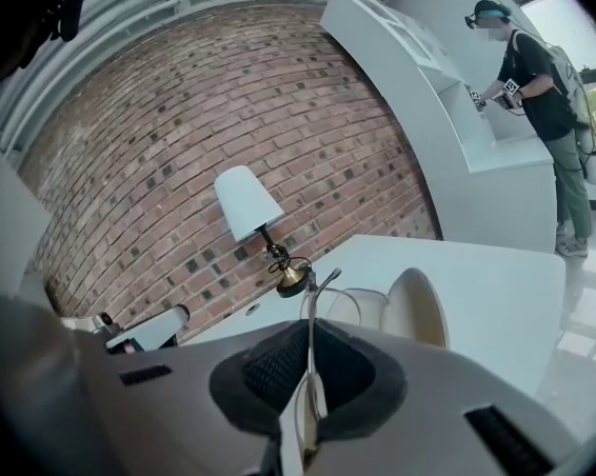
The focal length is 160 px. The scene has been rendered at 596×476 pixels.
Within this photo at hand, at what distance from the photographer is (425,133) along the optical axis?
0.51 m

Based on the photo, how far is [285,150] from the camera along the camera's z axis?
566mm

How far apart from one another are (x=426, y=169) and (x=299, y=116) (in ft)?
2.12

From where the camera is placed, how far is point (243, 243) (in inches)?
21.84

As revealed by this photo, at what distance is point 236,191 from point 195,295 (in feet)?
1.39

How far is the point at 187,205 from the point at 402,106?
99.8cm

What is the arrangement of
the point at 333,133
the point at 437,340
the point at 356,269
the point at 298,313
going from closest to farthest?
1. the point at 437,340
2. the point at 298,313
3. the point at 356,269
4. the point at 333,133

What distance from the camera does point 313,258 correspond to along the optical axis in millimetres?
610

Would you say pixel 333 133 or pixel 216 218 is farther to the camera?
pixel 333 133

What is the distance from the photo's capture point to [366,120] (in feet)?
2.07

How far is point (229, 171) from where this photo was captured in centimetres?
37.9

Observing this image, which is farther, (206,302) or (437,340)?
(206,302)

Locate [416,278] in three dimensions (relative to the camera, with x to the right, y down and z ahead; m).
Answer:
(0.146, 0.050, 0.163)

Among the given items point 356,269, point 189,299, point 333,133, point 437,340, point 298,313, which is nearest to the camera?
point 437,340

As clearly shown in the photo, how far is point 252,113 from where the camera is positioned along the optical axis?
529 millimetres

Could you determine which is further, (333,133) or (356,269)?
(333,133)

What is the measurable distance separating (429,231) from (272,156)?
912 mm

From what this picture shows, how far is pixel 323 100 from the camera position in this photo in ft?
1.91

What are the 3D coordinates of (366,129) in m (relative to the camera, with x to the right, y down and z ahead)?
(0.317, -0.523, 0.632)

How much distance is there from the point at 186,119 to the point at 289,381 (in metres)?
0.80

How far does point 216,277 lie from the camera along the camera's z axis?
539mm

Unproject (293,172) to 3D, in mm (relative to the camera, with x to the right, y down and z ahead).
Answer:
(-20, -248, 577)

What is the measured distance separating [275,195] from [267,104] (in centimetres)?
38.7
